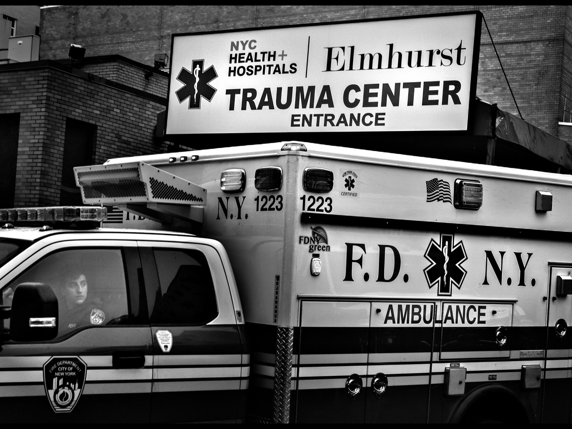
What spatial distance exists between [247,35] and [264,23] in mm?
17170

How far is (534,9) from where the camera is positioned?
23398 millimetres

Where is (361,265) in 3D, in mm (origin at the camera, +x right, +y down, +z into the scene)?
(548, 370, 5178)

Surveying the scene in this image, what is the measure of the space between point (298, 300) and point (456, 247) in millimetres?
1447

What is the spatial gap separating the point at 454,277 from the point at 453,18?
525 cm

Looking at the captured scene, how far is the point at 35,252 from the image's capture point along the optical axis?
4.13m

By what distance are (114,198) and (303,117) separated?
477 centimetres

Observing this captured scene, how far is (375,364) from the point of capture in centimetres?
520

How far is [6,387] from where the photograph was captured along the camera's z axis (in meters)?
3.88

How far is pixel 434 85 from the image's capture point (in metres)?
9.42

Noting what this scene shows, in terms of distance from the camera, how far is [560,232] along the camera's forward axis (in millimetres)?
6152

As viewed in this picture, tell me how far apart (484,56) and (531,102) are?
89.8 inches

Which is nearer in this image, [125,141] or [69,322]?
[69,322]

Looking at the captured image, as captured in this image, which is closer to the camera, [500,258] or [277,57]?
[500,258]

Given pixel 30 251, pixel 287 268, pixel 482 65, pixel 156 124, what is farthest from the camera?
pixel 482 65

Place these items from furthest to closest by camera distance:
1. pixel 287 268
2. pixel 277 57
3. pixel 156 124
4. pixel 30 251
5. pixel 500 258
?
1. pixel 156 124
2. pixel 277 57
3. pixel 500 258
4. pixel 287 268
5. pixel 30 251

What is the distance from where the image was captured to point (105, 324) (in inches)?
170

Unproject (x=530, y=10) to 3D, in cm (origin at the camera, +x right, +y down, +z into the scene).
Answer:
(799, -668, 2351)

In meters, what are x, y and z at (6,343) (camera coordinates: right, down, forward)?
(-1.52, 0.70, 3.90)

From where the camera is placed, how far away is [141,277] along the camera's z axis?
452 cm

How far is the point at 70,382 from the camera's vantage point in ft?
13.5

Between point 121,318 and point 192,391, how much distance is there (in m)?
0.66

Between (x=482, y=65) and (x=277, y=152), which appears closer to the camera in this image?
(x=277, y=152)
